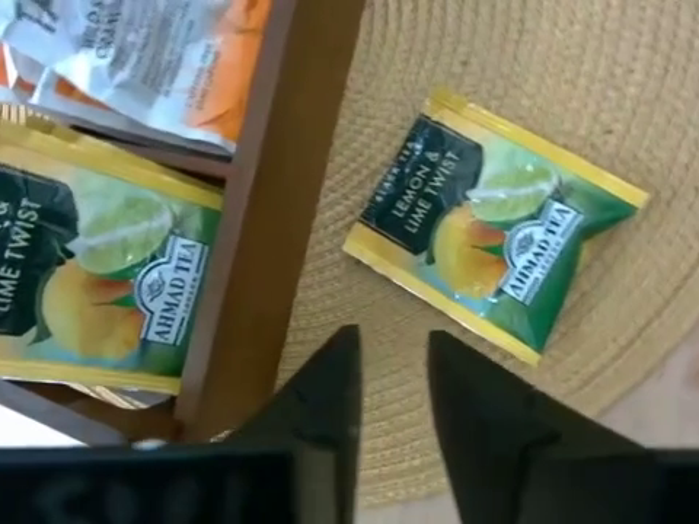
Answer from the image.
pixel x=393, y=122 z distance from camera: 18.4 centimetres
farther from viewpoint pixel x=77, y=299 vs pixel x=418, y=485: pixel x=418, y=485
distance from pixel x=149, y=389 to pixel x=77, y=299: 3.3 centimetres
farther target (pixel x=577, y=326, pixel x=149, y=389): pixel x=577, y=326
